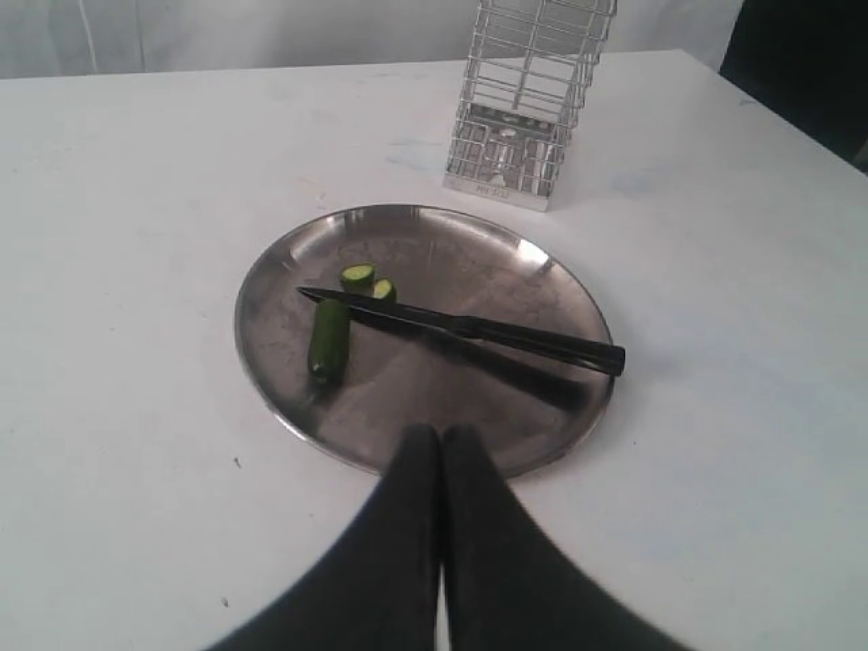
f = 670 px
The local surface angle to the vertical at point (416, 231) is 70 degrees.
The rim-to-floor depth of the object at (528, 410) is 1.4 centimetres.
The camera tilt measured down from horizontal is 44 degrees.
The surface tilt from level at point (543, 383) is 2 degrees.
